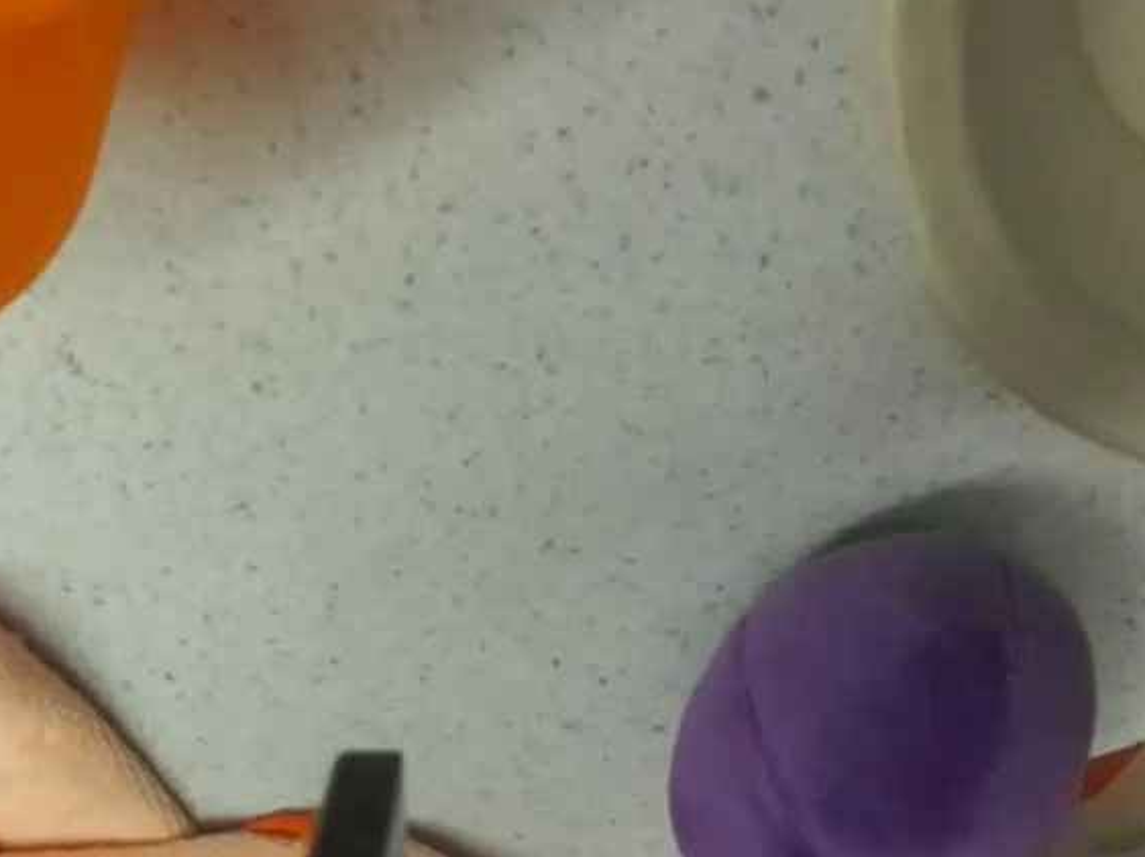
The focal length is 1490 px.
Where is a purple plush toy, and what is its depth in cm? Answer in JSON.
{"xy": [895, 699], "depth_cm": 24.7}
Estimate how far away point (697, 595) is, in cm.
29.8
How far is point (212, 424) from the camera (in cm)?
27.7
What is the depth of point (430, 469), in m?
0.282
